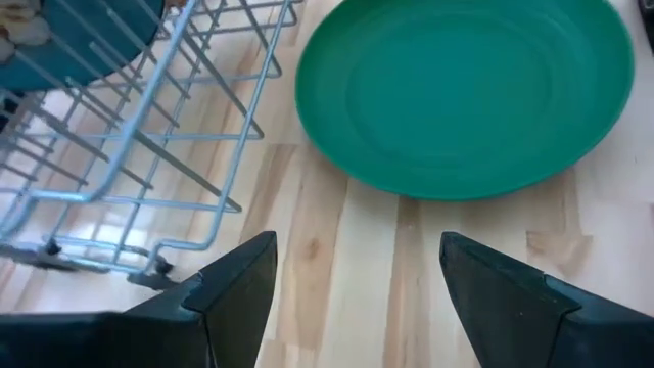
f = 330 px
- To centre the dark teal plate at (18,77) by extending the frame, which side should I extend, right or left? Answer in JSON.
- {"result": "left"}
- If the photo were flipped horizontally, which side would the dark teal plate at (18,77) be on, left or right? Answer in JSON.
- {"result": "right"}
